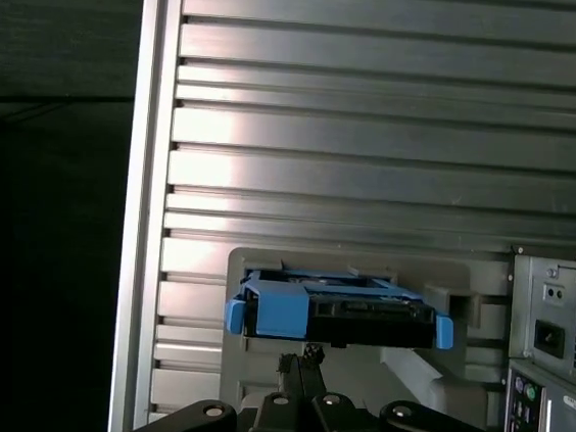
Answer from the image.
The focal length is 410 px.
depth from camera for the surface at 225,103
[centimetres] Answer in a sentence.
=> It's 36.5 centimeters away.
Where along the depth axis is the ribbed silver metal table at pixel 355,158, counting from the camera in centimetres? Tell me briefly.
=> Close to 36.8 centimeters.
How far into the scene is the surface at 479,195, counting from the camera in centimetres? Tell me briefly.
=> 37.1 centimeters, roughly.
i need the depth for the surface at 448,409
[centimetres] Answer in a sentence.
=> I'd say 22.3 centimeters.
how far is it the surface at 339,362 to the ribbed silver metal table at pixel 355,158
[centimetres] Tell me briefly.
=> 18.1 centimeters
